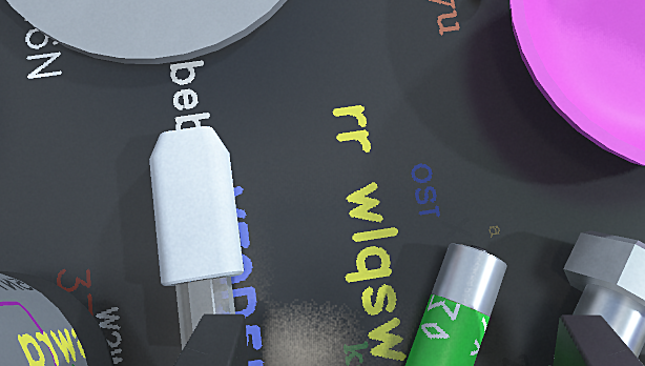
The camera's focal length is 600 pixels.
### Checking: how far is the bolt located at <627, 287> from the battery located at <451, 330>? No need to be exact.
about 4 centimetres

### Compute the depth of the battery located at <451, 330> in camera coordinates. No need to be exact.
about 13 centimetres

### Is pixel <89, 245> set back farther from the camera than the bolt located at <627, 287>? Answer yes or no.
yes

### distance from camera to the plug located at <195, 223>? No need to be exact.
about 14 centimetres

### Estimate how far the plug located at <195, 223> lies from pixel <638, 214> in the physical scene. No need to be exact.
about 11 centimetres

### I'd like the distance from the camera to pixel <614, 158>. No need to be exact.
about 15 centimetres

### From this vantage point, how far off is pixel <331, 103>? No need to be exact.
about 16 centimetres

